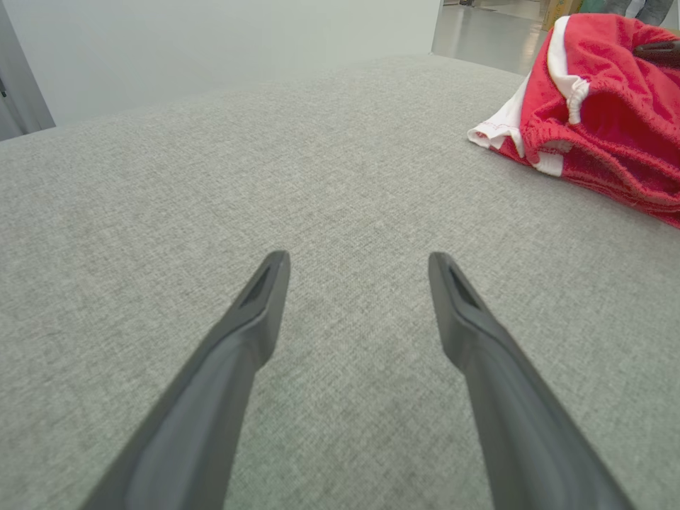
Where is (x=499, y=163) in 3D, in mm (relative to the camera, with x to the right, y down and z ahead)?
(116, -67, 245)

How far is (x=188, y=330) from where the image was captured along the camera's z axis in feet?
0.406

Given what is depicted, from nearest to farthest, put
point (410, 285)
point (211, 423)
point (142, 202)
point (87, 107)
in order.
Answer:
point (211, 423) → point (410, 285) → point (142, 202) → point (87, 107)

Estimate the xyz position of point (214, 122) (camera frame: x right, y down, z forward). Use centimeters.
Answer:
(-9.2, -9.7, 25.1)

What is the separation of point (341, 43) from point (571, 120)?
0.683 meters

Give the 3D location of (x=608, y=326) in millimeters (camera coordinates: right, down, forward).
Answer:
(121, 32, 150)

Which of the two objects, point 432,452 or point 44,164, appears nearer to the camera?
point 432,452

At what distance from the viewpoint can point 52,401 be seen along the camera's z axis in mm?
103

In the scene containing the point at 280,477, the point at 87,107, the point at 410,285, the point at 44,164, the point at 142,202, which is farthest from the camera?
the point at 87,107

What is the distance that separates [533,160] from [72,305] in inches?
10.69

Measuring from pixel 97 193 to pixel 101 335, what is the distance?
93mm

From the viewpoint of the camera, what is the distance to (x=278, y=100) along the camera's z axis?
0.966 ft

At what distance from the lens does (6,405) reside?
100 mm

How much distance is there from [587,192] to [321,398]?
0.763 ft

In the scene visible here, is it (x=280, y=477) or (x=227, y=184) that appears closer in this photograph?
(x=280, y=477)

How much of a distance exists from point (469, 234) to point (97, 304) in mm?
169

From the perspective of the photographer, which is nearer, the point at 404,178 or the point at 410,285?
the point at 410,285

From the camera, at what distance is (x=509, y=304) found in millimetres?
150

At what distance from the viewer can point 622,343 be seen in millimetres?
145

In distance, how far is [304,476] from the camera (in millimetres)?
97

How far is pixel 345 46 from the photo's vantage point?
2.526 feet

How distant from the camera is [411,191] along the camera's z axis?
0.662ft

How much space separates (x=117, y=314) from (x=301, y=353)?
69 mm
